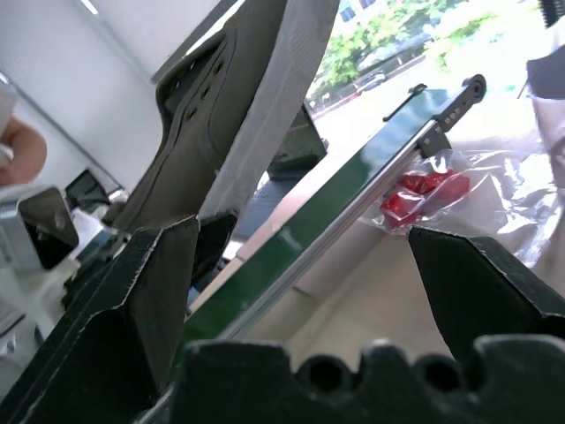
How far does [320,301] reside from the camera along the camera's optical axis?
42.8 cm

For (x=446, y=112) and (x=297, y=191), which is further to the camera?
(x=297, y=191)

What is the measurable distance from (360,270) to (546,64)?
0.270 metres

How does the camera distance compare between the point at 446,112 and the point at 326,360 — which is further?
the point at 446,112

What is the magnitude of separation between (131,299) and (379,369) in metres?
0.042

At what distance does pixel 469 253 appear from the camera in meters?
0.074

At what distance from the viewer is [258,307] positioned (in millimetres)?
384

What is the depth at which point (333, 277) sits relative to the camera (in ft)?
1.460

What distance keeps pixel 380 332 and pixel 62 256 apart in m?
0.282

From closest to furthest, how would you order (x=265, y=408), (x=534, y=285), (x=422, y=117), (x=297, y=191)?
(x=265, y=408) → (x=534, y=285) → (x=422, y=117) → (x=297, y=191)

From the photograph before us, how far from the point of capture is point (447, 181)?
0.394 metres

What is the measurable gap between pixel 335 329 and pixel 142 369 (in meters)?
0.343

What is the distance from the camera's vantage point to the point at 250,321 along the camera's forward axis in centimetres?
38.0

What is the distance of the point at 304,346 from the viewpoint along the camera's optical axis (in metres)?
0.391

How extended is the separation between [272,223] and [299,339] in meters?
0.269

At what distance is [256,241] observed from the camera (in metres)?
0.627

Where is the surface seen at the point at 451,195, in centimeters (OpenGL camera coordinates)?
(19.1, 1.6, -38.4)

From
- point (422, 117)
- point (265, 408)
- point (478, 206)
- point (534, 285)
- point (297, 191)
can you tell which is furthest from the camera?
point (297, 191)

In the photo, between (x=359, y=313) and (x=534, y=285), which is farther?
(x=359, y=313)

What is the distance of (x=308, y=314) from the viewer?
424mm

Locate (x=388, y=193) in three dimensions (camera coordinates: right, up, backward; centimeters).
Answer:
(13.5, 2.1, -42.9)

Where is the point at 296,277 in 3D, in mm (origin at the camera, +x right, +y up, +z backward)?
(19, -78, -398)

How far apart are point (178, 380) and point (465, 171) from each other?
428 millimetres
